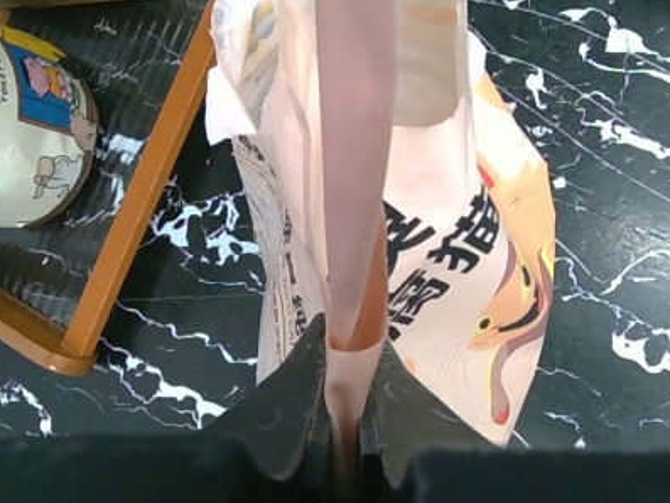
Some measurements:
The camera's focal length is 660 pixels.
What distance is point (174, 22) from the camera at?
428 millimetres
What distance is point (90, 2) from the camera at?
423 millimetres
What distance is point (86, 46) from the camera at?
446 millimetres
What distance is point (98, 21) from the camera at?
444 millimetres
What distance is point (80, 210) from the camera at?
441 millimetres
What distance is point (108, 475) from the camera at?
33 millimetres
